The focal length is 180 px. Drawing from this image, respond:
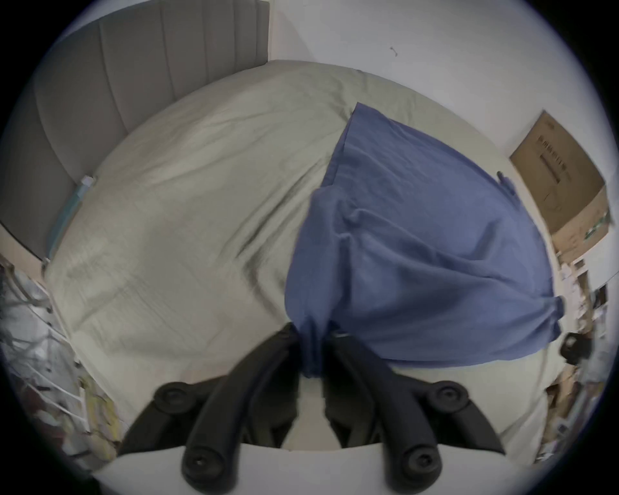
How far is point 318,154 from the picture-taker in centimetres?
19.8

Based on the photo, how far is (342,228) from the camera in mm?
164

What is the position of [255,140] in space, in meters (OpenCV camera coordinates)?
(-0.070, -0.138, 0.202)

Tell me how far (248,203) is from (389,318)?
6.35 inches

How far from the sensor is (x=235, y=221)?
0.149 metres

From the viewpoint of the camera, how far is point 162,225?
0.460 feet

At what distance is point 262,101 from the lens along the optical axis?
264 mm

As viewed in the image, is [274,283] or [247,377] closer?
[247,377]

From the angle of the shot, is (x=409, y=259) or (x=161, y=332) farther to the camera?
(x=409, y=259)

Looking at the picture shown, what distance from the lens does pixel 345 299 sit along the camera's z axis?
145 mm

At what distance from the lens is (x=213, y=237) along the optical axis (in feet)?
0.462

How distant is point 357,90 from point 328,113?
228 mm

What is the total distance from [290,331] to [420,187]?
0.748ft

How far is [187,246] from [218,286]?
0.048 meters

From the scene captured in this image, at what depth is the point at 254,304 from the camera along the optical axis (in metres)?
0.123

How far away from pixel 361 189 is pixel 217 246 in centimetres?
15.3

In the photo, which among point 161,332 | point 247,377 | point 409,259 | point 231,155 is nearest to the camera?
point 247,377

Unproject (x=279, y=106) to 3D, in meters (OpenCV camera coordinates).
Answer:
(-0.053, -0.246, 0.254)

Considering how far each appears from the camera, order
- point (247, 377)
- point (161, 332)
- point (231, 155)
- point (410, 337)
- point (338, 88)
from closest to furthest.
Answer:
point (247, 377), point (161, 332), point (410, 337), point (231, 155), point (338, 88)

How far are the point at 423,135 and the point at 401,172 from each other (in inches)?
6.37

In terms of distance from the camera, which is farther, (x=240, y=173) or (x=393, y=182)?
(x=393, y=182)

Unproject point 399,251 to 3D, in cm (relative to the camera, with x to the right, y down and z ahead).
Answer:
(8.7, 0.3, 16.3)

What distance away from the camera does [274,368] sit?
0.064 meters
